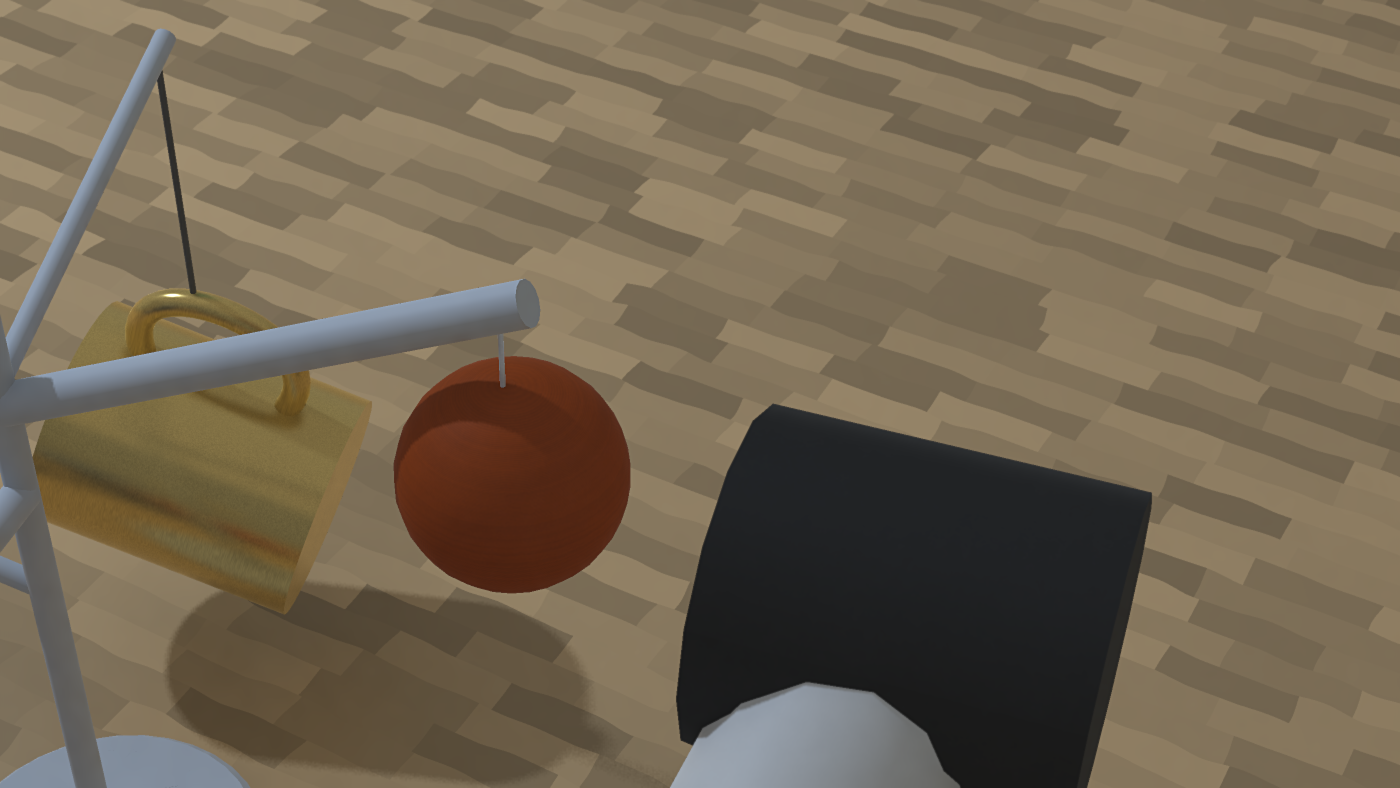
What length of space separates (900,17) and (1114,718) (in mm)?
518

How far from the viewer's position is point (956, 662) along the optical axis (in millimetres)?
382

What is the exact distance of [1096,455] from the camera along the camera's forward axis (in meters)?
1.00

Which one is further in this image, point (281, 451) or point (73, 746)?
point (281, 451)

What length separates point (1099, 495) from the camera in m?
0.40

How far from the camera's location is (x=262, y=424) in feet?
2.70

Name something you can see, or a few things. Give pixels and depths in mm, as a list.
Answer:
- ball [512, 475]: 614 mm

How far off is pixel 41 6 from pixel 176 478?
54.3cm

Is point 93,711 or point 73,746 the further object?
point 93,711

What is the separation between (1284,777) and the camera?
864mm

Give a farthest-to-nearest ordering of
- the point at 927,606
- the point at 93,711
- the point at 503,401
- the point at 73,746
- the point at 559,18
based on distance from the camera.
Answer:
the point at 559,18
the point at 93,711
the point at 73,746
the point at 503,401
the point at 927,606

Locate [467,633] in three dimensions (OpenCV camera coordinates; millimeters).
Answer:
(-92, 95, 912)

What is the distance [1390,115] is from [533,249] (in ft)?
1.52

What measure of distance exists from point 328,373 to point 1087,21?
49.6cm

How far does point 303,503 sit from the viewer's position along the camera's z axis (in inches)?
32.18

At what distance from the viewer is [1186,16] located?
1284mm

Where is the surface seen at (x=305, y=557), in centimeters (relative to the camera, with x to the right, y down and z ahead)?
(-14.6, 6.0, 84.7)

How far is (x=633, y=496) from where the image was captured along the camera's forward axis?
3.198 ft
